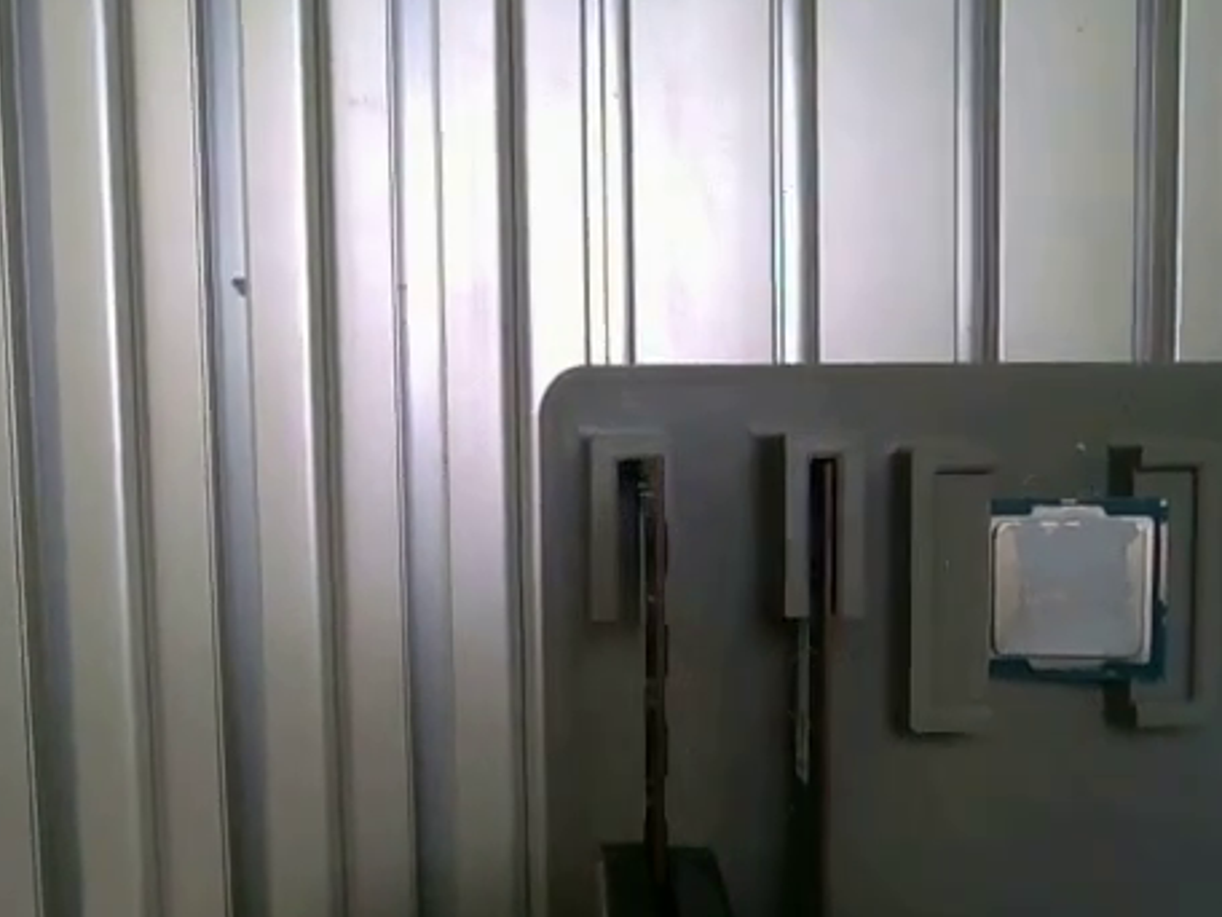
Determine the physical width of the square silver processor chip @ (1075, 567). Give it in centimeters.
3.3 cm

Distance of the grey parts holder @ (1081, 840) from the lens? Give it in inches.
8.8 in

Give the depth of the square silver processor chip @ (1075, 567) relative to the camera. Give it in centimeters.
21.1 cm

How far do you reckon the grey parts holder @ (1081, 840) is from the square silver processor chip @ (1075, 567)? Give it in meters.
0.060 m

